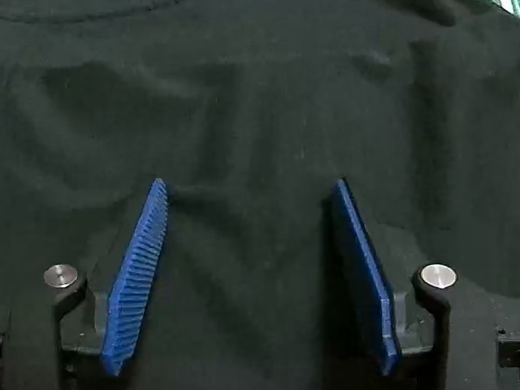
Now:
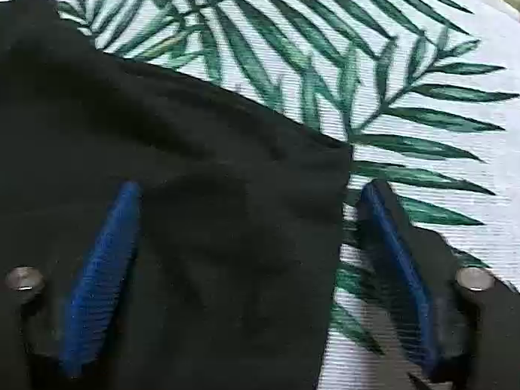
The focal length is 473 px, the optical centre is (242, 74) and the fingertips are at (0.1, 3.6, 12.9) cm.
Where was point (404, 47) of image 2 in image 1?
out of view
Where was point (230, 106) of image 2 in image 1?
[476, 8]
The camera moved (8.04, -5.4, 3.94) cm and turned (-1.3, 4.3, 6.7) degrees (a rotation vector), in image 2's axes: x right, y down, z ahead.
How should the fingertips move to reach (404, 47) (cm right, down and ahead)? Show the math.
Same point in image 1: out of view, so can't triangulate
Depth by eye ≈ 15.9 cm
Right of the camera ≈ 5.7 cm
Down from the camera ≈ -1.0 cm
From the fingertips = (right, down, depth) − fingertips = (5.7, -1.0, 15.9) − (0.1, 3.6, 12.9) = (5.6, -4.6, 3.0) cm
If I closed now, would that point be between the fingertips? no
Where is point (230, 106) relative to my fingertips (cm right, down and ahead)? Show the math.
Same point in image 1: (476, 8)
Lens distortion: too large to triangulate
Depth by eye ≈ 14.0 cm
Right of the camera = (x − centre x) × depth / focal length = (230 − 242) × 14.0 / 473 = -0.4 cm
Down from the camera = (y − centre y) × depth / focal length = (106 − 74) × 14.0 / 473 = 0.9 cm
From the fingertips = (right, down, depth) − fingertips = (-0.4, 0.9, 14.0) − (0.1, 3.6, 12.9) = (-0.5, -2.7, 1.1) cm
If I closed now, would that point be between the fingertips? no
